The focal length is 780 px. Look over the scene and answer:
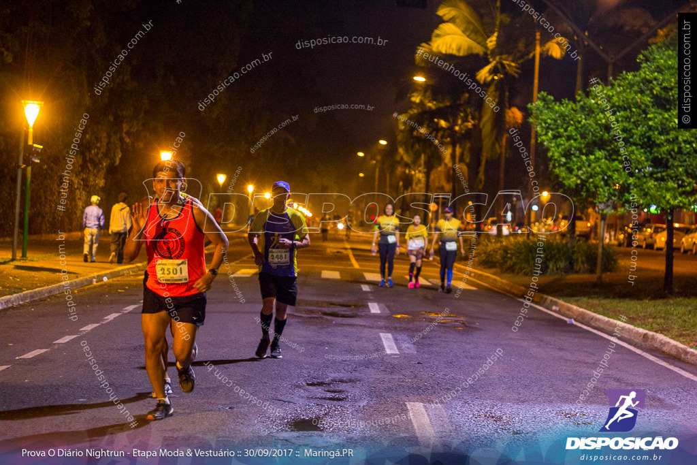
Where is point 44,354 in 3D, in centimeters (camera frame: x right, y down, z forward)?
(-335, 134, 862)

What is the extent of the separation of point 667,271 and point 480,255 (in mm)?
12651

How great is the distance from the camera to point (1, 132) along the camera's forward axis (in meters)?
25.9

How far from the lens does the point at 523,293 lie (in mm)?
19125

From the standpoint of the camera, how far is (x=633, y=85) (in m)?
15.3

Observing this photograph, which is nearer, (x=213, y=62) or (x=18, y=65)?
(x=18, y=65)

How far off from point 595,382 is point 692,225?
47.1m

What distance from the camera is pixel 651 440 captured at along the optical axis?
591 centimetres

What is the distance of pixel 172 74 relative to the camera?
33250 millimetres

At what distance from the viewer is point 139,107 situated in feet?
105

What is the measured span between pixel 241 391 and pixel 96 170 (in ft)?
88.7

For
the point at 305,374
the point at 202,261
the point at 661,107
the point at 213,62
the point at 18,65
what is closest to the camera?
the point at 202,261

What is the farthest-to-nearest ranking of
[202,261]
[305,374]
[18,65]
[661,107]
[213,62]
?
[213,62], [18,65], [661,107], [305,374], [202,261]

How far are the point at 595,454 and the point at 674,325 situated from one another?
7.77 metres

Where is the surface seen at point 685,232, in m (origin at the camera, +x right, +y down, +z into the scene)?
(19.39, 0.00, 45.06)

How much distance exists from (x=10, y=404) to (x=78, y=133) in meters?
24.8

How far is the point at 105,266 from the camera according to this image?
2022cm

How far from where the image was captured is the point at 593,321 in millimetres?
14000

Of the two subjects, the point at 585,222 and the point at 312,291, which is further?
the point at 585,222

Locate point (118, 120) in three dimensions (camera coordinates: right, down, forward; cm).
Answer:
(-940, -460, 3203)

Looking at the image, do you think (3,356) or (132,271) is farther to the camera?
(132,271)

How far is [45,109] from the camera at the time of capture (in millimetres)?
26547

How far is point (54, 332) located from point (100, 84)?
21021mm
